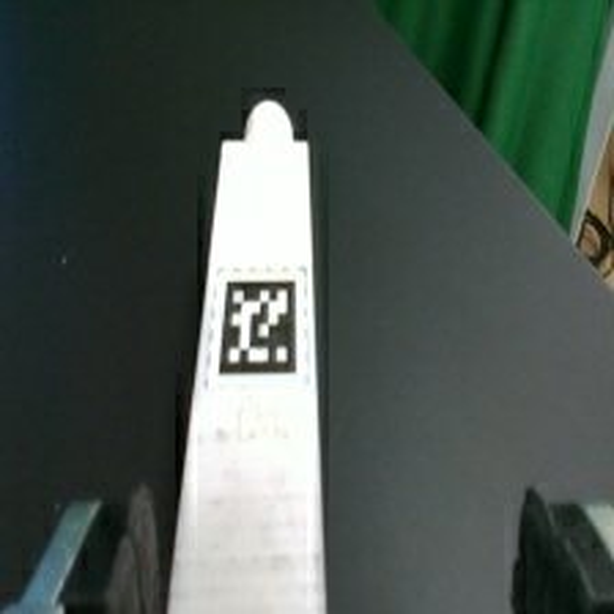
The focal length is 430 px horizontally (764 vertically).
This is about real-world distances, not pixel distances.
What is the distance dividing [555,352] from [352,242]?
0.08m

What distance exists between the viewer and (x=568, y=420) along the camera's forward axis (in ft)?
0.48

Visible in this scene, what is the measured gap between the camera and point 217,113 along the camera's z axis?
22.3 centimetres

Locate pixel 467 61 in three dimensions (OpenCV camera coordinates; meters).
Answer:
(0.168, -0.146, 0.469)

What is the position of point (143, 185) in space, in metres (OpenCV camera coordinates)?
(-0.075, -0.030, 0.196)

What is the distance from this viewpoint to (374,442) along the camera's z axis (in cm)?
14.0

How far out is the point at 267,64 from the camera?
0.812ft

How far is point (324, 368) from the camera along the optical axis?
0.15m

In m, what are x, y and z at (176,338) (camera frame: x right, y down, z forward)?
(-0.049, 0.007, 0.157)

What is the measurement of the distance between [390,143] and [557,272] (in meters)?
0.08

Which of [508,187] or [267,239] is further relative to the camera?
[508,187]

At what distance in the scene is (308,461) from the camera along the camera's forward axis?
9.9 cm

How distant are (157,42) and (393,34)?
0.14m

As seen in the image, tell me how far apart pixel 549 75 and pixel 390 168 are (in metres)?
0.34

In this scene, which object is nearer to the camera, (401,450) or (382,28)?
(401,450)

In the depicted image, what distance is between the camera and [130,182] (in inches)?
7.71

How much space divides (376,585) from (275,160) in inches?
3.32

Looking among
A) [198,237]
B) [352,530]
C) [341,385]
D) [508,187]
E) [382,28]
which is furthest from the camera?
[382,28]

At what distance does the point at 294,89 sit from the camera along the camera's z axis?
237 millimetres

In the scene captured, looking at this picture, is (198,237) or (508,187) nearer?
(198,237)

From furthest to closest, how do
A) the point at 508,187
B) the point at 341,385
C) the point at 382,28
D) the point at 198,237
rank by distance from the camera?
the point at 382,28
the point at 508,187
the point at 198,237
the point at 341,385

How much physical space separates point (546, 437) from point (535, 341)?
0.085 ft

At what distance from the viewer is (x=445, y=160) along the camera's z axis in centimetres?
21.2
